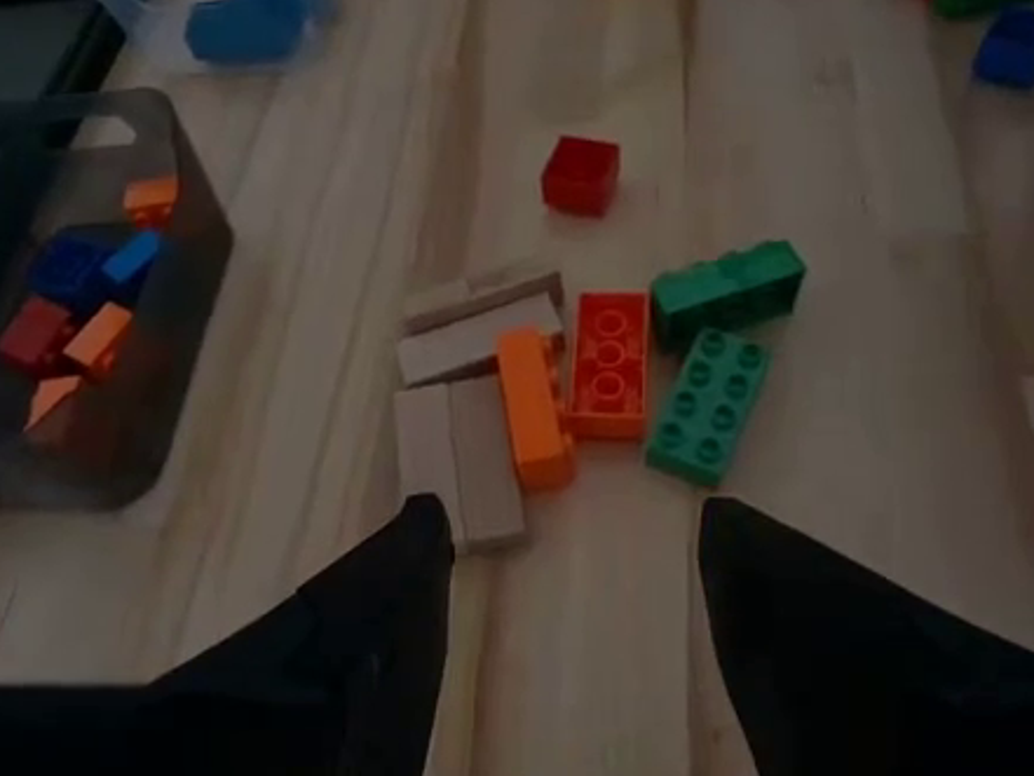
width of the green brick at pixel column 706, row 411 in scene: 3.2 cm
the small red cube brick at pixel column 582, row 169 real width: 3.5 cm
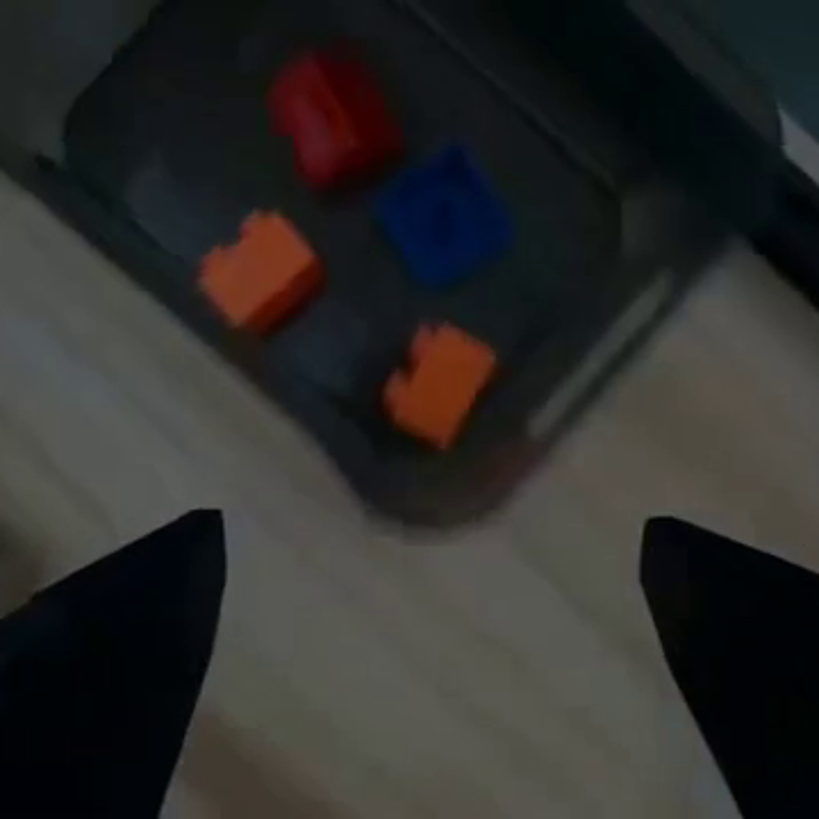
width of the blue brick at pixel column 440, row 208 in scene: 3.3 cm
